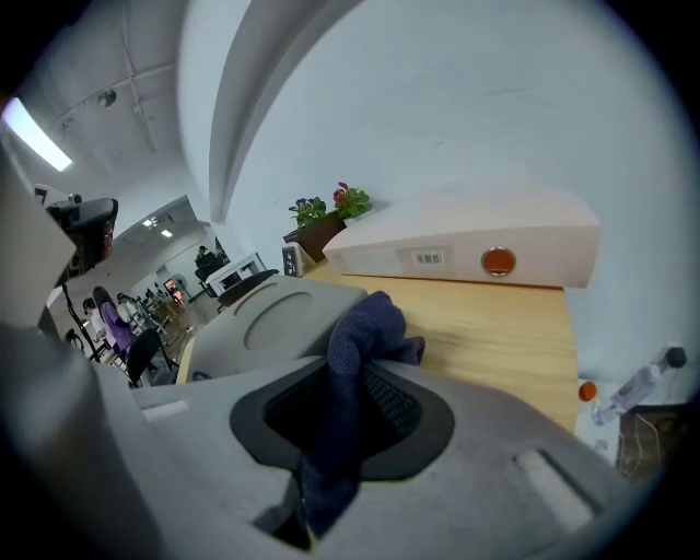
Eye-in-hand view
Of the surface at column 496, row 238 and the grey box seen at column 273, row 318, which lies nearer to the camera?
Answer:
the surface at column 496, row 238
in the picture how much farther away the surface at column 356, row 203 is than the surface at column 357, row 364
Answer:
approximately 11.4 in
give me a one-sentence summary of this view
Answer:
A fisheye view of a gripper with a dark fuzzy cloth at its opening, over a light wood table with a long white box and potted flowers by a pale wall, and people in the room behind.
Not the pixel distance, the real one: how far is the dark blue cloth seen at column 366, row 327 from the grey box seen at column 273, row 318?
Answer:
approximately 4.1 in
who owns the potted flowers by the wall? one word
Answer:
Unknown
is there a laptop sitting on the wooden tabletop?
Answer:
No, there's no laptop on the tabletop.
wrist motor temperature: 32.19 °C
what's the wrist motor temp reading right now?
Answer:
32.19 °C
